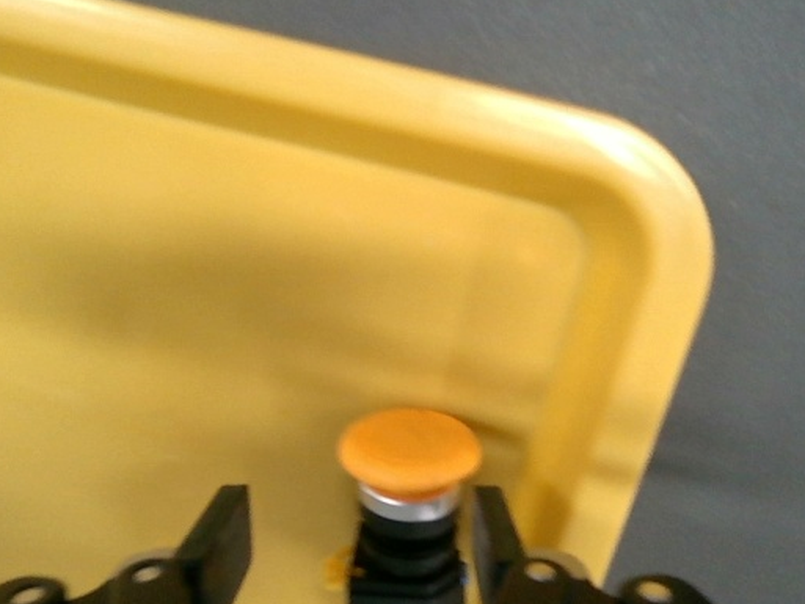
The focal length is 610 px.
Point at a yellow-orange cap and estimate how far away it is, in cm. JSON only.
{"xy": [411, 455], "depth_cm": 15.8}
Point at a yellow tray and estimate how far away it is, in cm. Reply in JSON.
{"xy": [182, 243], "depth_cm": 18.2}
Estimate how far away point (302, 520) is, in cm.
19.9
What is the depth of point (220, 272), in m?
0.18
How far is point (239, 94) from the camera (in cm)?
15.5
